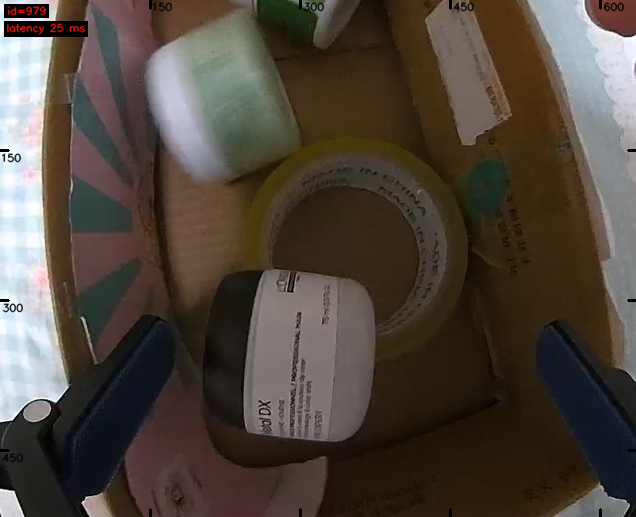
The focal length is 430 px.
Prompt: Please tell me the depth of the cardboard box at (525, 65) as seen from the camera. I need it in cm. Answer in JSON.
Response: {"estimate_cm": 12.8}

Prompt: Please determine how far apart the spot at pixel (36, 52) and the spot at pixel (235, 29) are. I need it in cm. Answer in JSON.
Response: {"estimate_cm": 15.0}

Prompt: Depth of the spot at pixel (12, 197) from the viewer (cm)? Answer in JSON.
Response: {"estimate_cm": 19.6}

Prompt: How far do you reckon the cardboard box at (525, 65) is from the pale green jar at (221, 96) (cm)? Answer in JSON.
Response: {"estimate_cm": 11.4}

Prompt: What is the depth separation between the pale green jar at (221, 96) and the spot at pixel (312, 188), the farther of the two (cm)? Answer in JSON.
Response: {"estimate_cm": 4.2}

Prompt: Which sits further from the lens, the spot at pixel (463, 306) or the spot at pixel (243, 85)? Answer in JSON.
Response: {"estimate": "spot at pixel (463, 306)"}

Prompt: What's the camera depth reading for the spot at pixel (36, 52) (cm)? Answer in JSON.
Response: {"estimate_cm": 20.0}

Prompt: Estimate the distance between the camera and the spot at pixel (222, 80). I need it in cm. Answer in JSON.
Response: {"estimate_cm": 15.4}

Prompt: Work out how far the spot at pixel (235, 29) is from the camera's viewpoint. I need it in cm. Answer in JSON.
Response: {"estimate_cm": 15.6}

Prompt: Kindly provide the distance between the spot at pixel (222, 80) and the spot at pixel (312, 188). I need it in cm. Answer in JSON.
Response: {"estimate_cm": 6.6}

